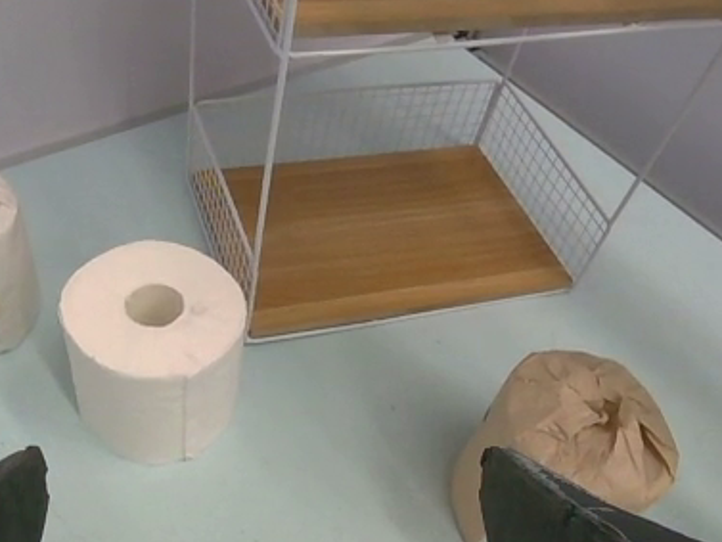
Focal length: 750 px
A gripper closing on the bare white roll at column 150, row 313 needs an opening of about 10.4 centimetres.
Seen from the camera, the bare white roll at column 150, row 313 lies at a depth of 47.6 centimetres.
